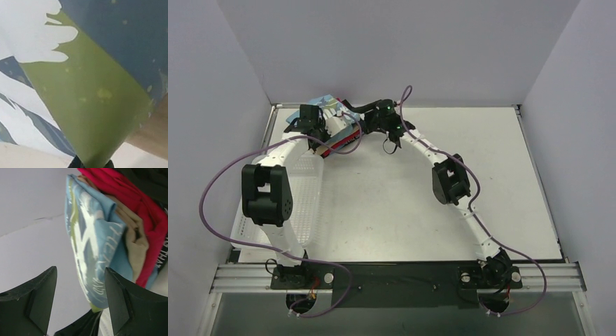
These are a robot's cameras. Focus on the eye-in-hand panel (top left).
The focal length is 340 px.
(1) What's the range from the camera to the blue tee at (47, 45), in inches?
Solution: Approximately 4.5 inches.
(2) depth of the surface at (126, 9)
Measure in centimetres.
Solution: 10.5 centimetres from the camera.
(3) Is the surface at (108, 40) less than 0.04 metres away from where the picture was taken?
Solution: No.
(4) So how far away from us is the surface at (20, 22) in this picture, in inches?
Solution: Looks like 4.7 inches.
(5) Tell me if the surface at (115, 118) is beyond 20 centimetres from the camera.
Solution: No.
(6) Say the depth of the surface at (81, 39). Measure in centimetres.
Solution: Roughly 10.7 centimetres.
